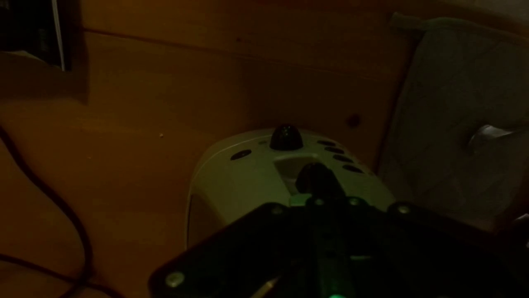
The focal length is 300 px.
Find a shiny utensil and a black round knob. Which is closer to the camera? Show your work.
Shiny utensil: at (490, 133), depth ≈ 34.5 cm
Black round knob: at (287, 139), depth ≈ 23.4 cm
Depths: 23.4 < 34.5
Closer: black round knob
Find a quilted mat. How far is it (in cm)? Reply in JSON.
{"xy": [458, 107], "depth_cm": 32.9}
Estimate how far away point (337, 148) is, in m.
0.24
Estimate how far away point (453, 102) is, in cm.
32.5
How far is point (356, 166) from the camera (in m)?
0.21
